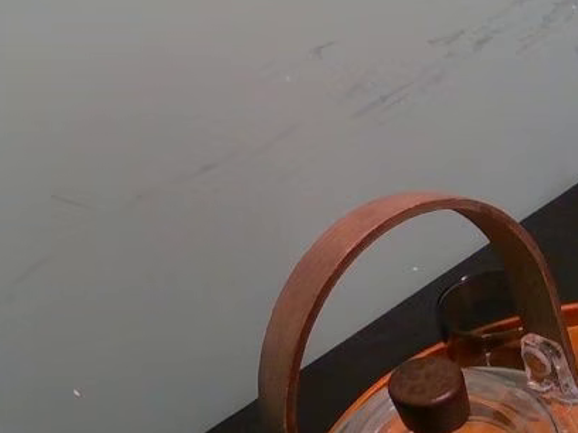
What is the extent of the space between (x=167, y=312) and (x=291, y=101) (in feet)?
0.56

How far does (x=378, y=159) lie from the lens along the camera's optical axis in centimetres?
43.3

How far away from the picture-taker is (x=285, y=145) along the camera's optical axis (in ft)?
1.31

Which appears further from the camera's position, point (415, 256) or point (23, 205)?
point (415, 256)

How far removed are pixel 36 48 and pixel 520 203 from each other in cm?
40.4

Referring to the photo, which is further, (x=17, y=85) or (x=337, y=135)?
(x=337, y=135)

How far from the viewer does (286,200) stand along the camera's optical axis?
1.337 ft

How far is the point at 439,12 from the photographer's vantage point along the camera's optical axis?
1.405 feet

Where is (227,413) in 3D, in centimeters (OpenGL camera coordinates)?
(-4.7, -14.6, -42.6)

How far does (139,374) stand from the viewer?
1.282ft

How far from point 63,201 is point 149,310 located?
0.314 ft

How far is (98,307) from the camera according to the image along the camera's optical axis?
36.8 centimetres

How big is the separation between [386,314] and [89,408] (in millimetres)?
230

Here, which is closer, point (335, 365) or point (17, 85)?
point (17, 85)

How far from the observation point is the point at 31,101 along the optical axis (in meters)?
0.32

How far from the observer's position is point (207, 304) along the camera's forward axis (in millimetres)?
401

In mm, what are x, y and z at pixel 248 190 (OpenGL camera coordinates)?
(-29, 19, -393)

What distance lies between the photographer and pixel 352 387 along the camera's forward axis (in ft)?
1.28

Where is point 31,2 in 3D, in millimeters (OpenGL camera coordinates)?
(-152, 127, -311)

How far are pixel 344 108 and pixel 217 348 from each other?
198 millimetres

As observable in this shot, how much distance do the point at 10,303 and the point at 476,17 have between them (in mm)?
398
